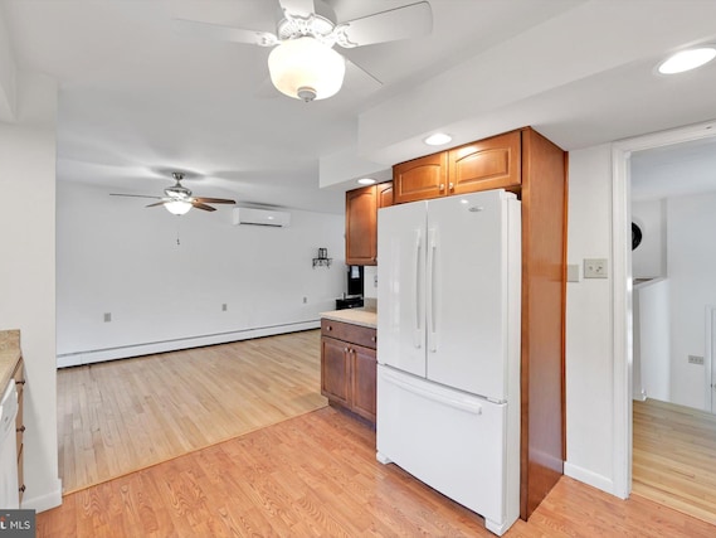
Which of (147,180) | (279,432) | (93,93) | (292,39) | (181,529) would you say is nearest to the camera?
(292,39)

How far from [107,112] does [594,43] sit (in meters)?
2.82

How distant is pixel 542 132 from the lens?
1.84 metres

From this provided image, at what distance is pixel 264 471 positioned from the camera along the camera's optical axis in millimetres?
2188

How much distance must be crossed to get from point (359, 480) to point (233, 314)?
425cm

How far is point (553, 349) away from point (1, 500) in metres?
2.67

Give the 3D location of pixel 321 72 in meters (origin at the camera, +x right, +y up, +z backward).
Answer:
(-0.12, 0.65, -1.09)

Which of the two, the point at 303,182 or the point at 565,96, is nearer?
the point at 565,96

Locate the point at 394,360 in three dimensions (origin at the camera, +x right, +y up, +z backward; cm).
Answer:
(23, -60, -217)

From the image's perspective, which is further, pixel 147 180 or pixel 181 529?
pixel 147 180

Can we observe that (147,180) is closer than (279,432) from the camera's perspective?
No

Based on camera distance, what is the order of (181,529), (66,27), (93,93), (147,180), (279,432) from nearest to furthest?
(66,27) → (181,529) → (93,93) → (279,432) → (147,180)

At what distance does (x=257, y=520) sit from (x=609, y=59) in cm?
264

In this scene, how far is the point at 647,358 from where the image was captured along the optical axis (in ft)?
12.1

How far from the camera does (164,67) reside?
1.73 m

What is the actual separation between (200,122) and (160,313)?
3.58 metres

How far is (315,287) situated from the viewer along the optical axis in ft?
22.4

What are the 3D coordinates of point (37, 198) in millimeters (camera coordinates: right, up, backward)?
(-1769, 388, -1785)

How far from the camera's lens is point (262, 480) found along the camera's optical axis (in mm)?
2098

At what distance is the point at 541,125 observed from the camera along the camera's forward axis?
174cm

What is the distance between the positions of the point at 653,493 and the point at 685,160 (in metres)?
2.54

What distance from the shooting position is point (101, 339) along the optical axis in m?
4.49

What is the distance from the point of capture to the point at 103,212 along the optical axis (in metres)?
4.48
